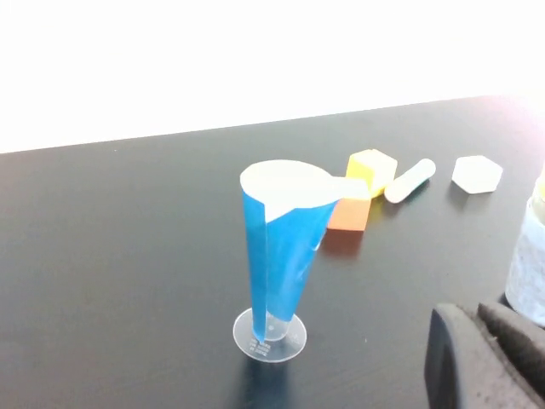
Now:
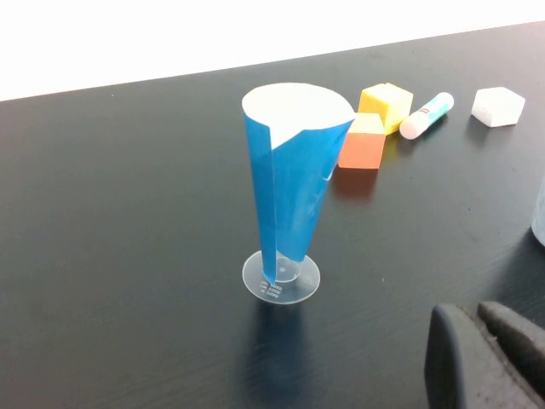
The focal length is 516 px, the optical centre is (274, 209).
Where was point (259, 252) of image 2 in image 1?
[250, 310]
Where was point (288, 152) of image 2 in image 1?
[280, 226]
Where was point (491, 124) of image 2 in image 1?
[471, 191]
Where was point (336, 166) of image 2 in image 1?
[326, 230]
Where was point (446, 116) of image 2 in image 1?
[428, 181]
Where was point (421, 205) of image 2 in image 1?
[402, 268]
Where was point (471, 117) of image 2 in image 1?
[452, 182]
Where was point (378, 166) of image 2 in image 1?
[364, 228]
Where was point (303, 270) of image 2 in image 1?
[291, 329]
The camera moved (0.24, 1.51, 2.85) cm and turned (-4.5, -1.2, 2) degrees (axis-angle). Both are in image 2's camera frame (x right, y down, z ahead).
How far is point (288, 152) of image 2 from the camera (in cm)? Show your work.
Match in image 1: (280, 226)
Lens distortion: small
With the camera's turn undone = (280, 226) rotated by (4.5, 1.2, -2) degrees = (291, 185)
Parallax in y = 185 − 152 = 33 px
Pixels from centre = 185 − 209 = -24 px
Depth = (focal length × move down − pixels from centre × move ahead) ÷ parallax = (516 × 1.51 − (-24) × 2.85) ÷ 33 = (779.16 − (-68.4)) ÷ 33 = 847.56 ÷ 33 = 25.7 cm
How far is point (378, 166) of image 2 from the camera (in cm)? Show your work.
Match in image 1: (364, 228)
Lens distortion: small
With the camera's turn undone = (364, 228) rotated by (4.5, 1.2, -2) degrees = (375, 184)
Parallax in y = 184 − 166 = 18 px
Pixels from centre = 184 − 209 = -25 px
Depth = (focal length × move down − pixels from centre × move ahead) ÷ parallax = (516 × 1.51 − (-25) × 2.85) ÷ 18 = (779.16 − (-71.25)) ÷ 18 = 850.41 ÷ 18 = 47.2 cm
